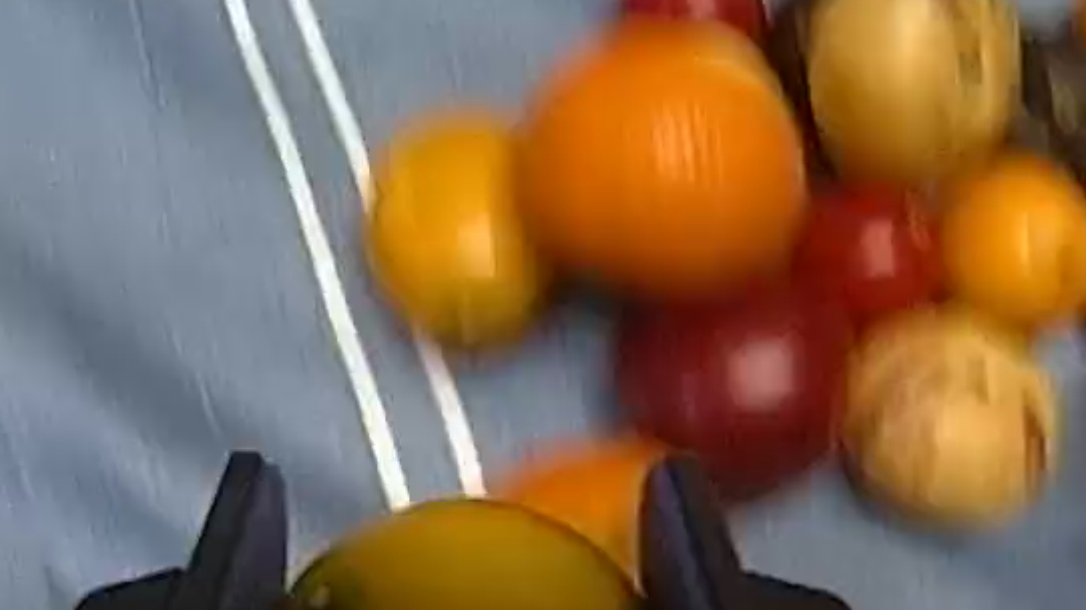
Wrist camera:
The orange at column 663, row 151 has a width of 4 centimeters.
